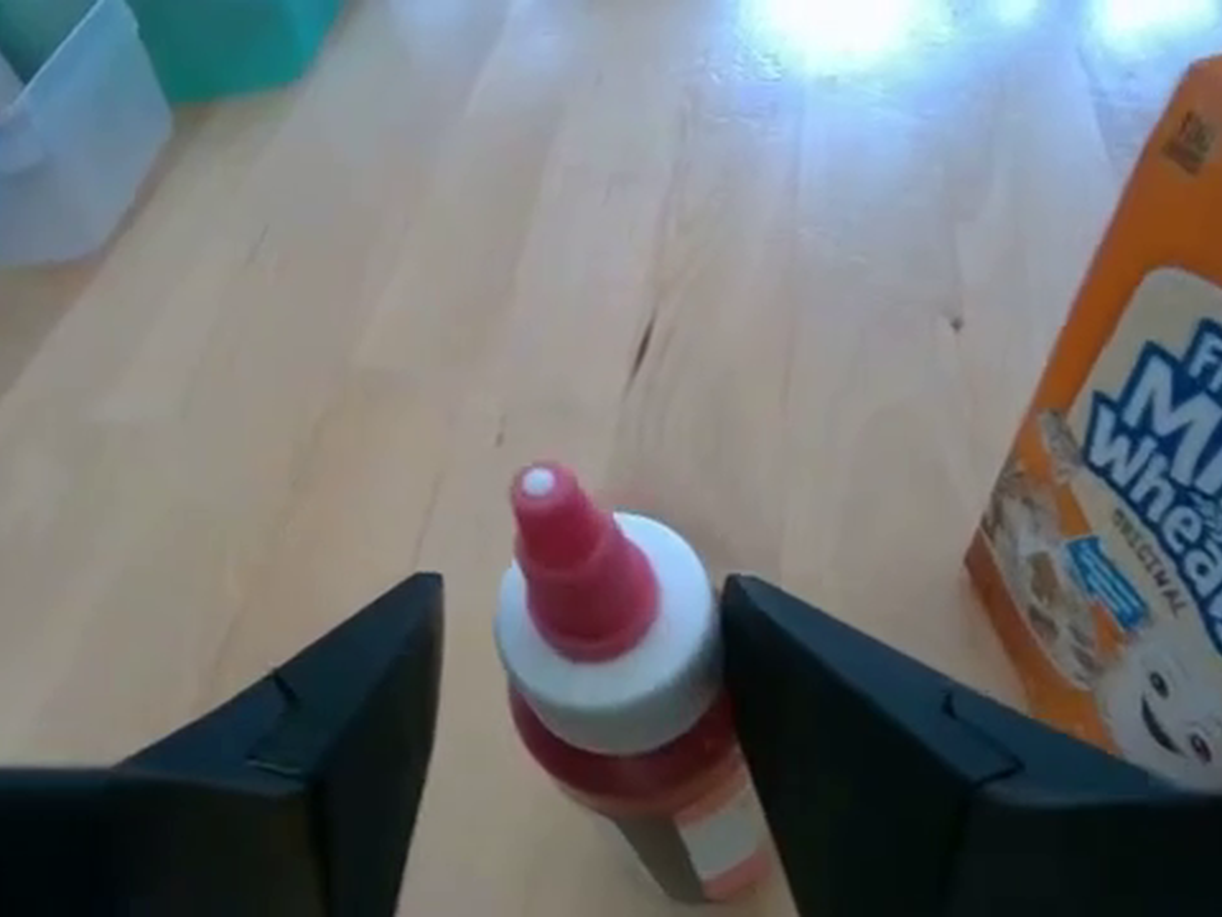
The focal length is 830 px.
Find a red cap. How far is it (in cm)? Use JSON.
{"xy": [584, 564], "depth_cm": 8.4}
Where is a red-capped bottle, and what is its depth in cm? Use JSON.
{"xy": [607, 615], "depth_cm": 8.8}
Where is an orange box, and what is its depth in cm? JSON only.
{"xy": [1139, 559], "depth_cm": 12.6}
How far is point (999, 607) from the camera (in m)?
0.18
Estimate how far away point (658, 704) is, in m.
0.09
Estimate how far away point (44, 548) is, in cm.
25.7
